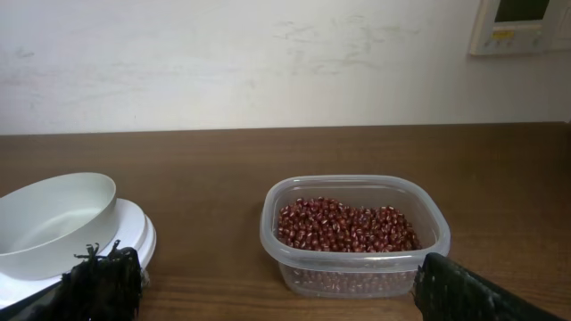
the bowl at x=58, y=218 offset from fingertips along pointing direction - 19 centimeters
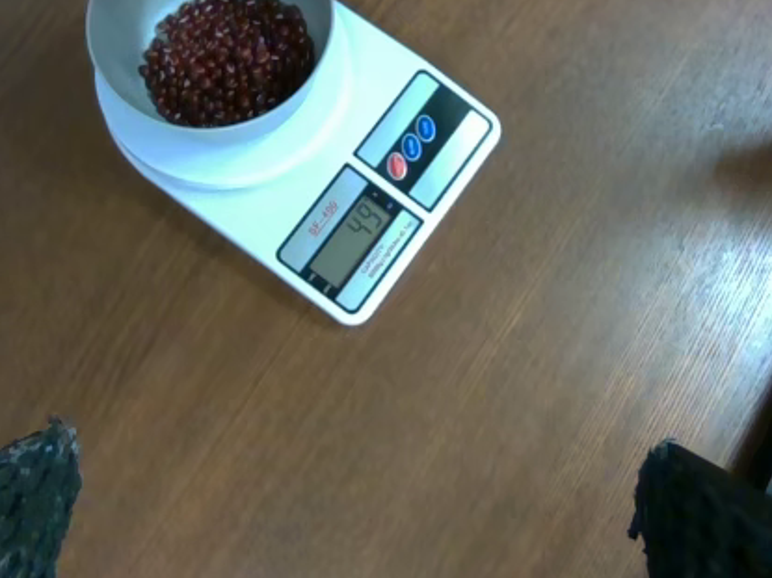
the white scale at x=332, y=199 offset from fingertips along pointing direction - 25 centimeters
